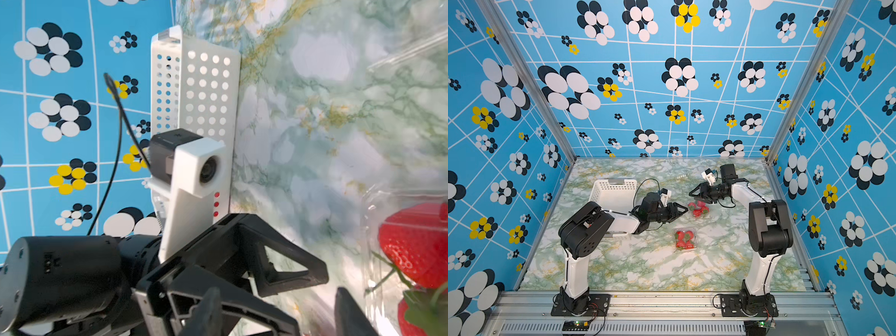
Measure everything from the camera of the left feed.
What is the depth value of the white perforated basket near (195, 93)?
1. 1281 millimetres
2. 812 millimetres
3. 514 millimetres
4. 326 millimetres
4
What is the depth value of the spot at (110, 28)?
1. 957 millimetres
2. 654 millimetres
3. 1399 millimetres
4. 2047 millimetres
2
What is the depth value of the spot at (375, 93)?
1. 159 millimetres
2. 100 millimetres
1
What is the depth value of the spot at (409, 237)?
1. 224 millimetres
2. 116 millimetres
2
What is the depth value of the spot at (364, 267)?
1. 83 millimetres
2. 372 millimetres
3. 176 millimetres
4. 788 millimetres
3
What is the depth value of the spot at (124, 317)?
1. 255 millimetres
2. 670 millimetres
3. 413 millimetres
1
